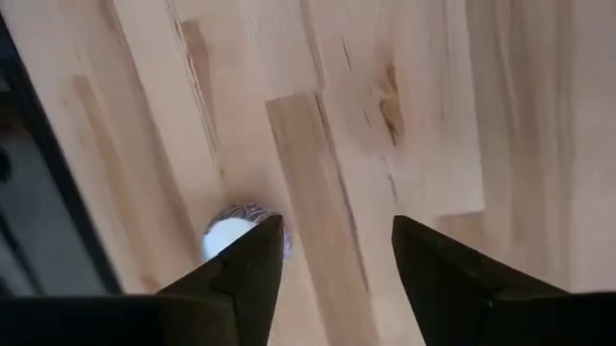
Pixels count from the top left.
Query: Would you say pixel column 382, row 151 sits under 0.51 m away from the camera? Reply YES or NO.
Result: YES.
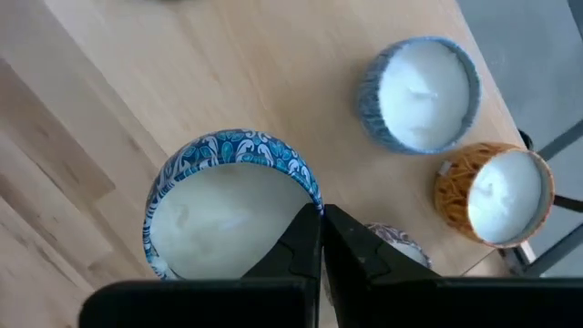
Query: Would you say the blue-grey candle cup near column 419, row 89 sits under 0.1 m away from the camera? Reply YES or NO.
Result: NO.
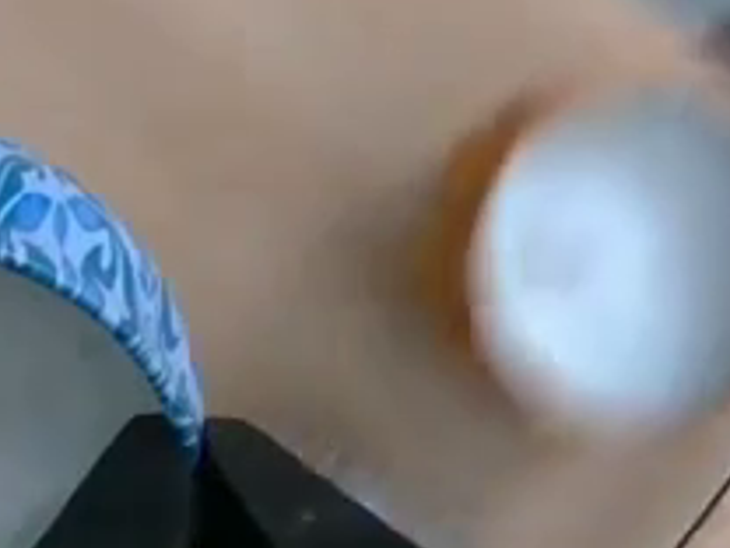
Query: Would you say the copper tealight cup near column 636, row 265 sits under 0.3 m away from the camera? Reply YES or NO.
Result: YES.
